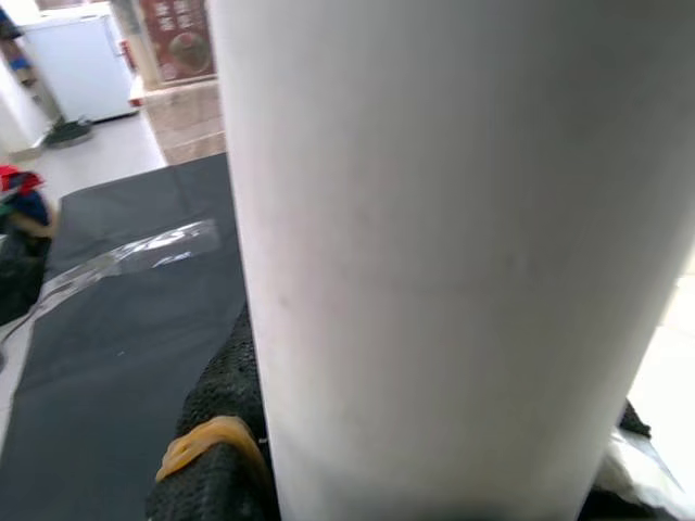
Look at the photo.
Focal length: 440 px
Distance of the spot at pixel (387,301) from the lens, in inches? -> Depth: 1.9 in.
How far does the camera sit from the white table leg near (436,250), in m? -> 0.046 m or so.
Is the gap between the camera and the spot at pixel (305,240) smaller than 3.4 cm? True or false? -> false
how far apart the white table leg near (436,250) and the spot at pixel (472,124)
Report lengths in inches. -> About 0.5 in, straight-line.
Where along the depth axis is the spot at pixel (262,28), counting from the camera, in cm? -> Looks like 4.3 cm.
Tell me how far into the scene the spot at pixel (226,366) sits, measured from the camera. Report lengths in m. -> Depth: 0.069 m.
